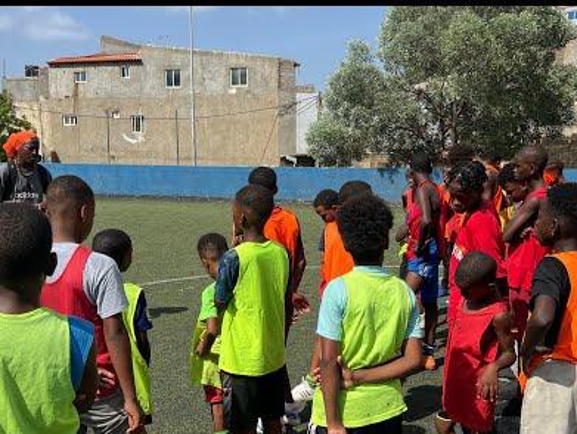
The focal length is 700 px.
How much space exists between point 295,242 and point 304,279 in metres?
5.84

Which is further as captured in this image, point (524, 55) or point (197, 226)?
point (524, 55)

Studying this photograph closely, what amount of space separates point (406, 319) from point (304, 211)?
2231cm

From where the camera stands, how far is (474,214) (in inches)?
207

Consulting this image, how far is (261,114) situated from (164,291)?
34.7 meters

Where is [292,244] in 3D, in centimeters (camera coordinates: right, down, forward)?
(3, 21, 540)

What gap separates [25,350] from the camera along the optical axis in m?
2.22

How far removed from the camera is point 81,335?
234 centimetres

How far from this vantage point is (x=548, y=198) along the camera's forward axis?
3426 mm

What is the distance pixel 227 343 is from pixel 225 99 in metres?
42.4

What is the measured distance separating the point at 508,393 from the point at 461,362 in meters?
2.38

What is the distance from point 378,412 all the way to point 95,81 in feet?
162

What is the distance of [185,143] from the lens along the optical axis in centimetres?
4639

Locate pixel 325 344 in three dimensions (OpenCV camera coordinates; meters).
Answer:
(0.16, 0.56, 3.02)

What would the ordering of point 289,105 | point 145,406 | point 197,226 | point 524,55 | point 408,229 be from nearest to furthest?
point 145,406
point 408,229
point 197,226
point 524,55
point 289,105

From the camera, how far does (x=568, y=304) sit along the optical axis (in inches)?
129

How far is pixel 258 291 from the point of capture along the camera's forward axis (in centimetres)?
395

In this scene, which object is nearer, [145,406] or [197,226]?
[145,406]

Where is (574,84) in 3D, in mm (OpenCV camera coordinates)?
(11996, -5517, 29574)

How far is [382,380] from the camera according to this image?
10.0 ft

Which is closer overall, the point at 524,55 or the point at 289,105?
the point at 524,55

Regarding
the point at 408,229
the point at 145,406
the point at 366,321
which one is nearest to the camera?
the point at 366,321

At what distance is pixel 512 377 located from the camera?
642 centimetres
